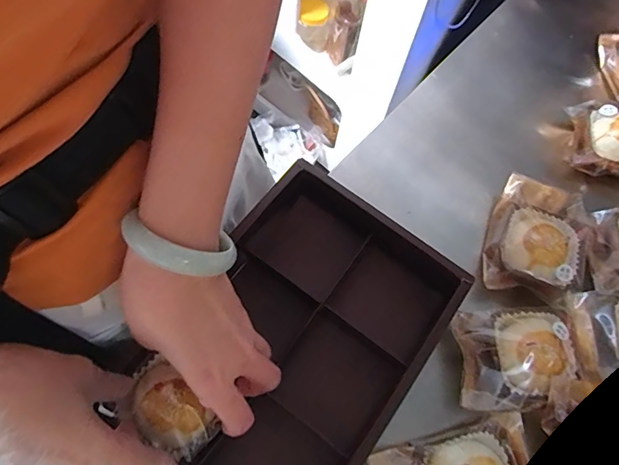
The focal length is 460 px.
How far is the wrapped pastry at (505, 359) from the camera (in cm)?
37.0
